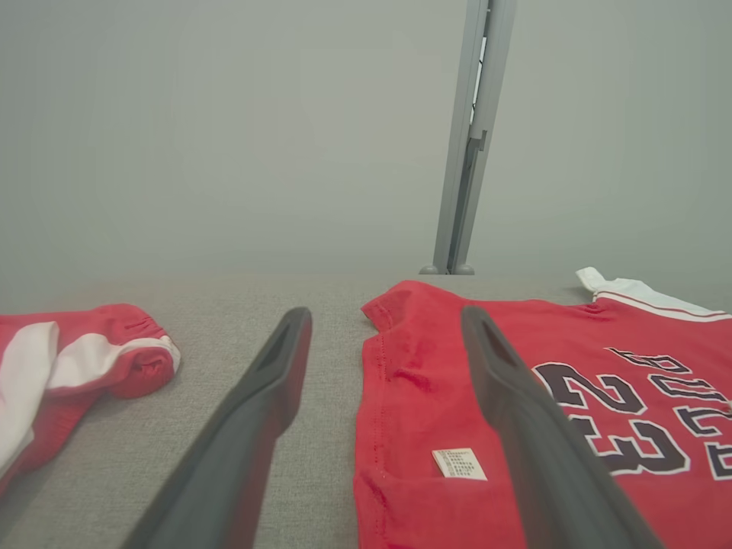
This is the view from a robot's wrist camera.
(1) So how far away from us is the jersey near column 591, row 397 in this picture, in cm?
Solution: Estimated at 25.8 centimeters.
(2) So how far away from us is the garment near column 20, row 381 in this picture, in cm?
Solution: Estimated at 22.1 centimeters.
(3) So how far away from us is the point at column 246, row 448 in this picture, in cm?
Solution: Estimated at 6.6 centimeters.
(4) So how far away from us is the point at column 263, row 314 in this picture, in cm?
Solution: Estimated at 36.4 centimeters.
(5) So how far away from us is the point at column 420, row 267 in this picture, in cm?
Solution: Estimated at 74.6 centimeters.
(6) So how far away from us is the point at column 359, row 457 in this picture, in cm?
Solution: Estimated at 21.8 centimeters.
